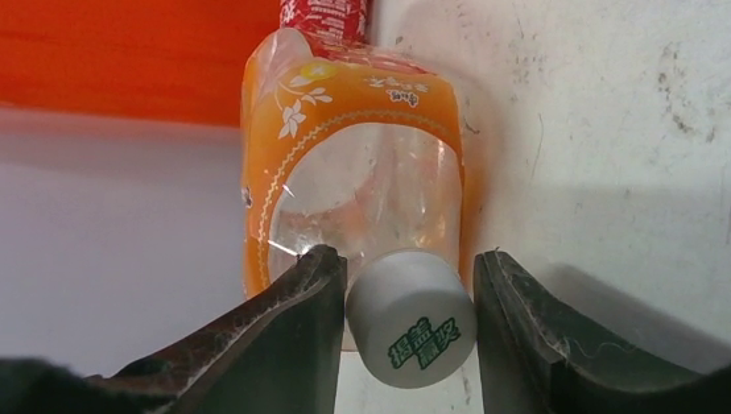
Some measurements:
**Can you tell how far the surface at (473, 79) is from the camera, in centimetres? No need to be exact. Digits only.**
20

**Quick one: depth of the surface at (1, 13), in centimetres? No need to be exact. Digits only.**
37

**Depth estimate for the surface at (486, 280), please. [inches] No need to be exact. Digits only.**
5

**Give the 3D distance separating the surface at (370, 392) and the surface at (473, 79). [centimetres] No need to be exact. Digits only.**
17

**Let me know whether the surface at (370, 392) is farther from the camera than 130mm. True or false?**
true

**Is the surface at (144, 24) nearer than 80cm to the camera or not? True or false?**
true

